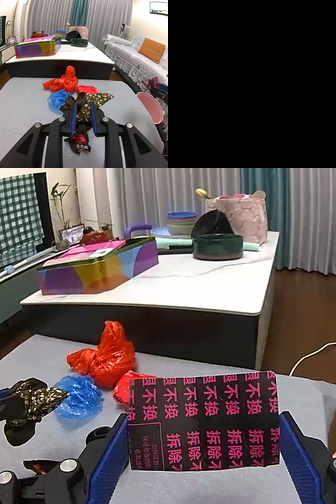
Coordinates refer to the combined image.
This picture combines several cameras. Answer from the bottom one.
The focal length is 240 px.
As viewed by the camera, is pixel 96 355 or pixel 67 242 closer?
pixel 96 355

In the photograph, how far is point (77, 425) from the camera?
316mm

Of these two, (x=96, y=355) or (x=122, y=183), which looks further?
(x=122, y=183)

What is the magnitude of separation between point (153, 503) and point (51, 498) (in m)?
0.193

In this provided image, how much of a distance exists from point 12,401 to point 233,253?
0.587 m

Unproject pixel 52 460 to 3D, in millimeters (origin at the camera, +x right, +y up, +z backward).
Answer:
(-148, -146, -244)

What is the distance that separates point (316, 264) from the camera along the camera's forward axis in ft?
5.795

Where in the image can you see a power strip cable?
[330, 343]

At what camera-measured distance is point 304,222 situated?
164.4 cm

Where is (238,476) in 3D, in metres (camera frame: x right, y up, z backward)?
(0.070, -0.148, -0.217)

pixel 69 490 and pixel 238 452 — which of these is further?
pixel 238 452

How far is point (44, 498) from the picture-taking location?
0.187 ft

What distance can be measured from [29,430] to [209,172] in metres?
2.242

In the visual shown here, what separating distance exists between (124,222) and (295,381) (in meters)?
2.335

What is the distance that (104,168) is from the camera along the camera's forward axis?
1.720 meters

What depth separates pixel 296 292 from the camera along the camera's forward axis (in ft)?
4.748

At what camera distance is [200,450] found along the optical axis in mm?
105

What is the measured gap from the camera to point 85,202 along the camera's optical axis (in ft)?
6.007
